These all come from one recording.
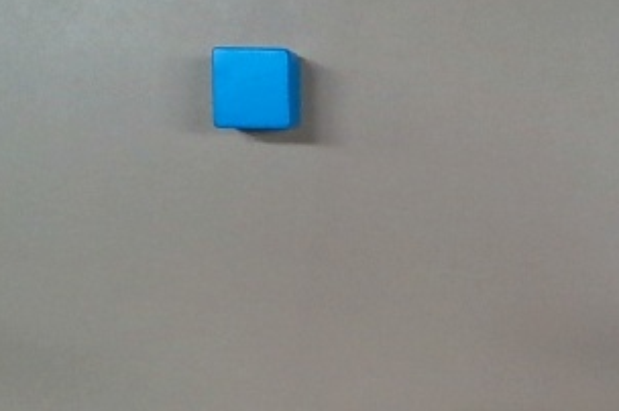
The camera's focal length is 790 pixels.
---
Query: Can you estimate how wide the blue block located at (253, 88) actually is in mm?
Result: 55 millimeters
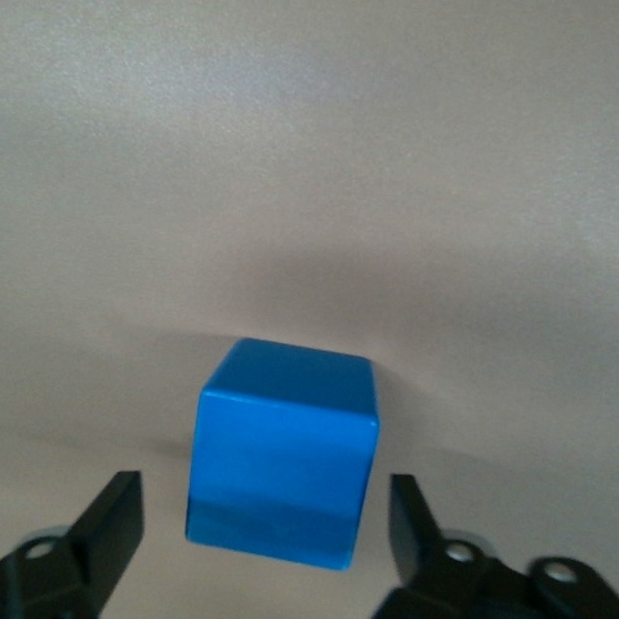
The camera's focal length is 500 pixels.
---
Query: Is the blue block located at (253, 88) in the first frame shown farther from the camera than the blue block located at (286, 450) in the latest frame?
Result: yes
